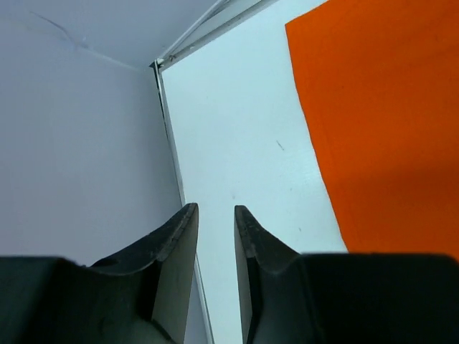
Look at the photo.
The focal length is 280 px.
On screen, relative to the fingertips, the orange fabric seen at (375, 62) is higher.
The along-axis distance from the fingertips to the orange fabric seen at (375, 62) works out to 20.7 cm.
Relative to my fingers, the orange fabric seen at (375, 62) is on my right.
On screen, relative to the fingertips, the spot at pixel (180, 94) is higher.
